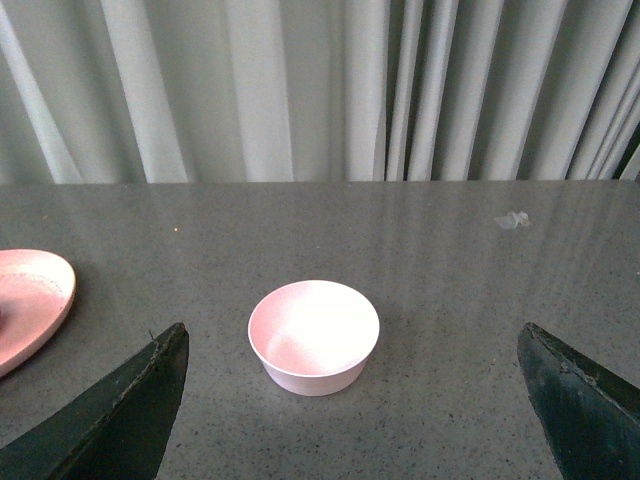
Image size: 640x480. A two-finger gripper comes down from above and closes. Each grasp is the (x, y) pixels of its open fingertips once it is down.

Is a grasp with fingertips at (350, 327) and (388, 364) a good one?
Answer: No

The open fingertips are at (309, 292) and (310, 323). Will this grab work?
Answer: Yes

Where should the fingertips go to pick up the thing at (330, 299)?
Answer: [[339, 342], [398, 347]]

